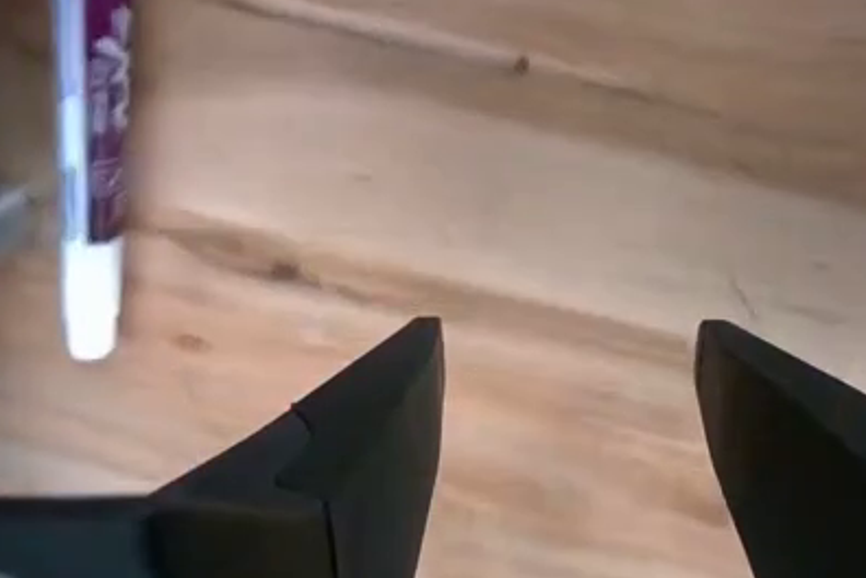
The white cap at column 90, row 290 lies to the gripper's left.
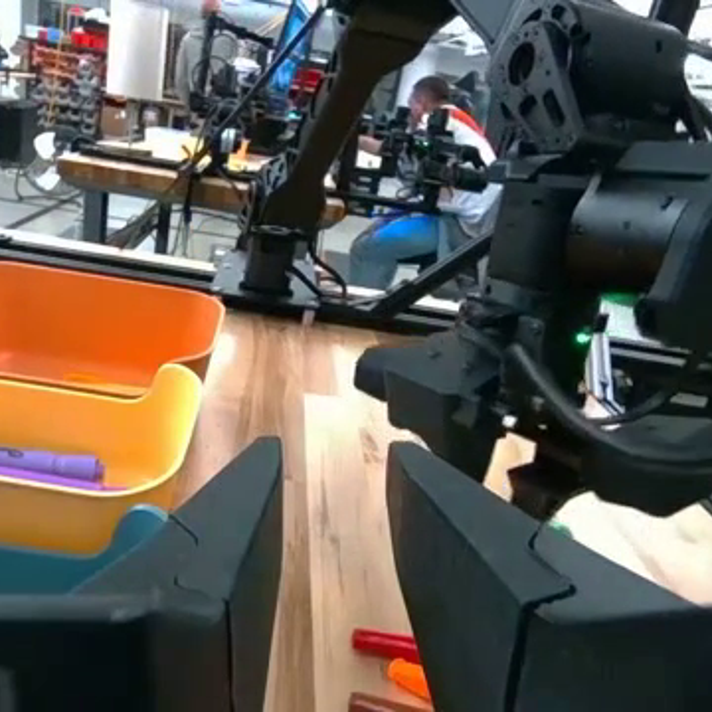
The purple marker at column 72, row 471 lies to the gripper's left.
